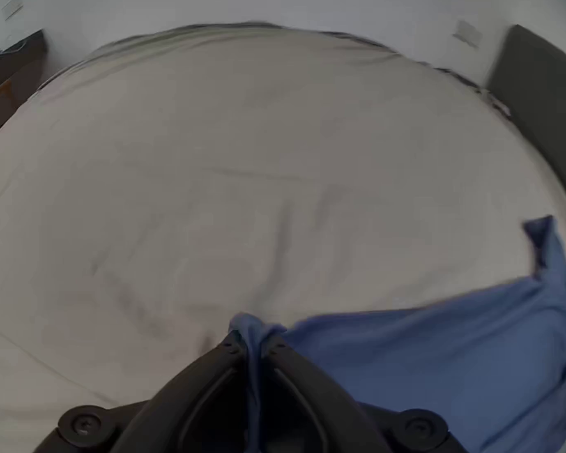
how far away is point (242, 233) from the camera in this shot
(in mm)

180 millimetres.

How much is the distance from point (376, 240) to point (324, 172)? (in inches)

3.4 inches.

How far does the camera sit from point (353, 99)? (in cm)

35.5 centimetres.

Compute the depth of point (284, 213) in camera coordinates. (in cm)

19.6 centimetres.

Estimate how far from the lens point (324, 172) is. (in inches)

9.1 inches.

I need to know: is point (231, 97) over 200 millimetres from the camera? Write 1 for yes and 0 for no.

1

